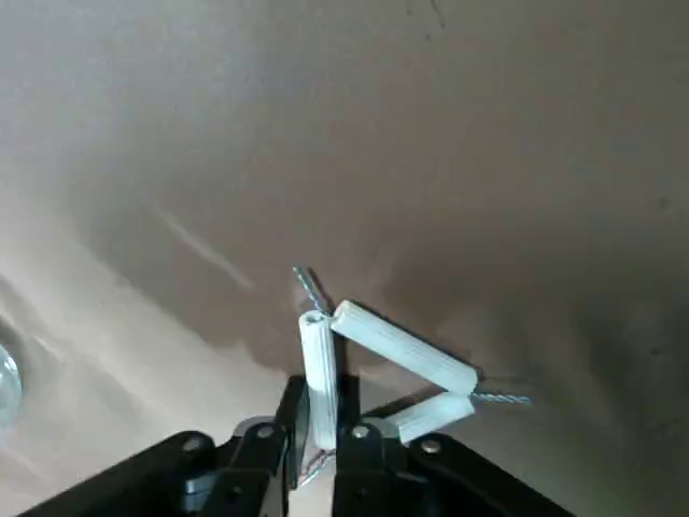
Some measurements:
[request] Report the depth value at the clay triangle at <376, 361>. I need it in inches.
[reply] 6.0 inches
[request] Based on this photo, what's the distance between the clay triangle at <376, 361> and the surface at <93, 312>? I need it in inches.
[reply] 3.9 inches
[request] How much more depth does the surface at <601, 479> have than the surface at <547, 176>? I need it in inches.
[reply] 2.0 inches
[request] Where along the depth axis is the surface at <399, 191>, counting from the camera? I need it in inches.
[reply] 5.0 inches
